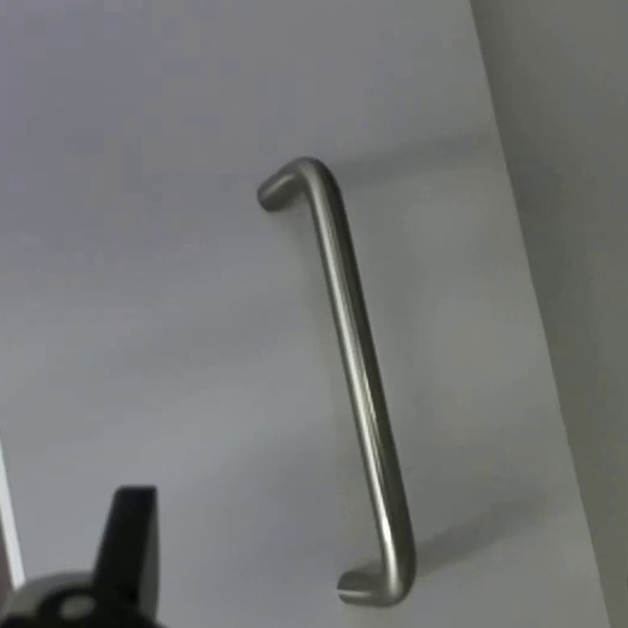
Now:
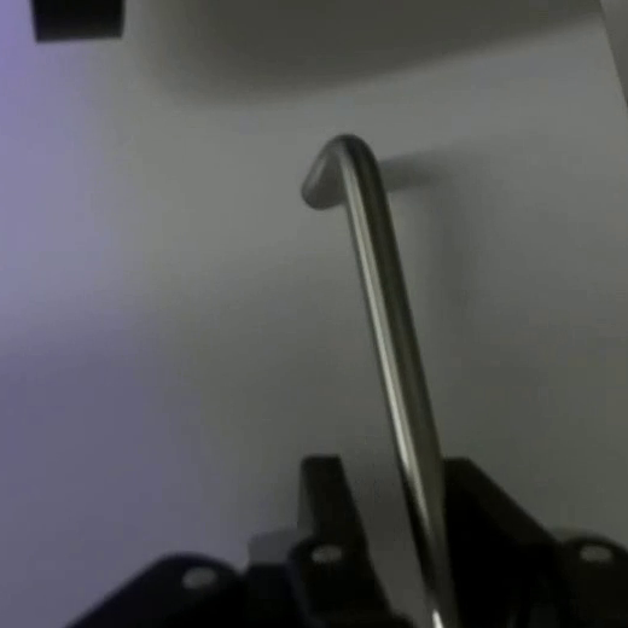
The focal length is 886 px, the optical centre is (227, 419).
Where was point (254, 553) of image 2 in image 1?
moved
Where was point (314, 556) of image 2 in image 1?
on the gripper
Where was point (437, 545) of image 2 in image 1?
on the gripper
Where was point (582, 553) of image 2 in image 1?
on the gripper
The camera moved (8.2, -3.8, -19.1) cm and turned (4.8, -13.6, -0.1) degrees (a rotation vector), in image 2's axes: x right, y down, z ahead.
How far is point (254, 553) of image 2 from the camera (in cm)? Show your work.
In image 1: it moved, so can't triangulate
Estimated depth ≈ 16.8 cm
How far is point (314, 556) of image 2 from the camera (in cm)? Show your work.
In image 1: it moves with the camera, so can't triangulate
Estimated depth ≈ 12.7 cm
